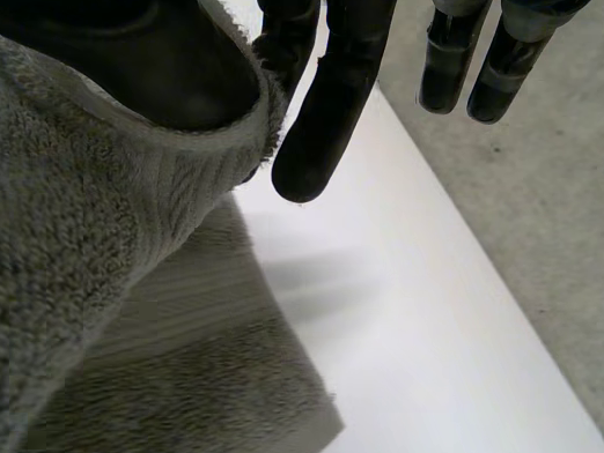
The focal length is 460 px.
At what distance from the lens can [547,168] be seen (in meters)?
0.510

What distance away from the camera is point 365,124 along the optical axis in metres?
0.524

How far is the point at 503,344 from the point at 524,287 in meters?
0.103

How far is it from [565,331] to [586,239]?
0.105 metres

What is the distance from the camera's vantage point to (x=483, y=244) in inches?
21.89

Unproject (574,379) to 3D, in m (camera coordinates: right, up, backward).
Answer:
(0.306, -0.172, -0.502)

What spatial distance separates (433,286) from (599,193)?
0.217m

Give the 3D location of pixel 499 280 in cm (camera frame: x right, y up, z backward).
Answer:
(23.3, -6.4, -53.6)

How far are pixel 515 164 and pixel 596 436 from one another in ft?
1.020

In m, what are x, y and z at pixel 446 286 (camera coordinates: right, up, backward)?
(0.142, -0.059, -0.448)

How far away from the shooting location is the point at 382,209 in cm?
44.0

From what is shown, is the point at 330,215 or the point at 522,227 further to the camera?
the point at 522,227

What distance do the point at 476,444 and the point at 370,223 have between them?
0.648ft

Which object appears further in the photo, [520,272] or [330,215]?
[520,272]

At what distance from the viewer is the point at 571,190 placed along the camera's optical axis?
497mm

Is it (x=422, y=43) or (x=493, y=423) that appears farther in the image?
(x=422, y=43)

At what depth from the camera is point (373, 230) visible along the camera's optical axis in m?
0.407

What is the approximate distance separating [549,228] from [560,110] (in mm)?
130

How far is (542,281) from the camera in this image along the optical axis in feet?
1.702

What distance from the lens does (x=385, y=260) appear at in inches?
15.69

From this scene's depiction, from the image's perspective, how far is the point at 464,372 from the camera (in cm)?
38.9
